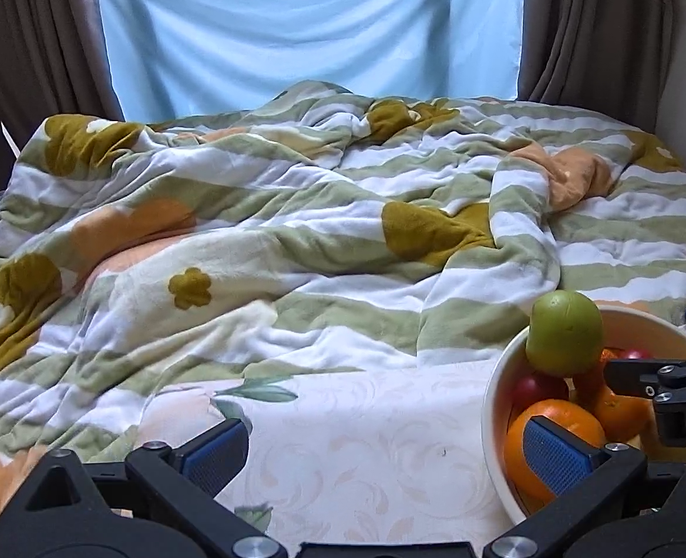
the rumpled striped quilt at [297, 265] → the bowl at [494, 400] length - 445 mm
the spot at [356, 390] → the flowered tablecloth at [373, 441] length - 44 mm
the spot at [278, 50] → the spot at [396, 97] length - 412 mm
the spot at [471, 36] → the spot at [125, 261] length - 1175 mm
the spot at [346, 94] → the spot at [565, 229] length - 670 mm
